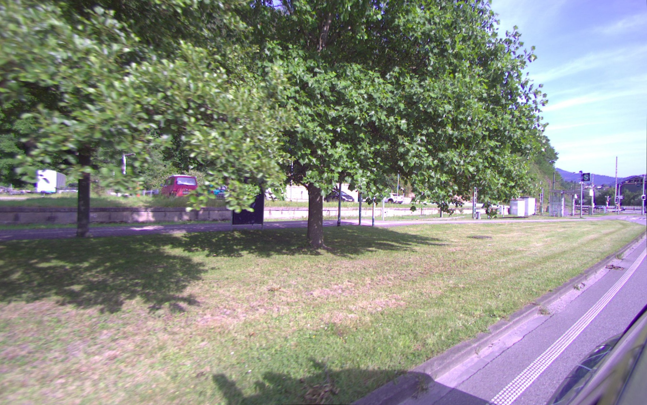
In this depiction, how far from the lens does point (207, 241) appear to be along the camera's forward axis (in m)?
11.0

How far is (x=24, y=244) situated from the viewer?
345 inches

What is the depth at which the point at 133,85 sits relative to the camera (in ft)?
8.21

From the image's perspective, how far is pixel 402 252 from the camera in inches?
373

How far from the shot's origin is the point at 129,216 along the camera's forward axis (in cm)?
2045

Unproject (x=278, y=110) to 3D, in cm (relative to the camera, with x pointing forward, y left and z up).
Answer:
(342, 41, 86)

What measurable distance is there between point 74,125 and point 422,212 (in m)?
39.9

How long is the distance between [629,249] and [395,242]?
24.0 ft

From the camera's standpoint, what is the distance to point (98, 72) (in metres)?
2.50

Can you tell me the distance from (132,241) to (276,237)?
15.3 ft

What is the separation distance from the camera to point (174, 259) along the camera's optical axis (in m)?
8.54

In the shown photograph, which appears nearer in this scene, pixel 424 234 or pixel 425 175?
pixel 425 175

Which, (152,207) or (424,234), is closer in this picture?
(424,234)

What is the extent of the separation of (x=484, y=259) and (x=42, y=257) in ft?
35.5

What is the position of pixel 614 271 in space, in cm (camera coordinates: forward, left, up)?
(723, -637, -152)

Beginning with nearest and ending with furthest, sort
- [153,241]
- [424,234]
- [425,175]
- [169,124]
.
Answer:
[169,124] → [425,175] → [153,241] → [424,234]

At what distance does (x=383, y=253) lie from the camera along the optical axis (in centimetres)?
924

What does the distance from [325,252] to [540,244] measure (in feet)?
26.9

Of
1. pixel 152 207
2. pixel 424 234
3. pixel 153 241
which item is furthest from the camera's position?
pixel 152 207

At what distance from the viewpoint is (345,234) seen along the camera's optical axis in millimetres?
13962

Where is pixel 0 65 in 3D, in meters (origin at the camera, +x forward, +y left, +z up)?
(2.27, 2.16, 0.86)

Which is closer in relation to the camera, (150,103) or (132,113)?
(132,113)

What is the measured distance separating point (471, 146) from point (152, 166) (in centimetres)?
721
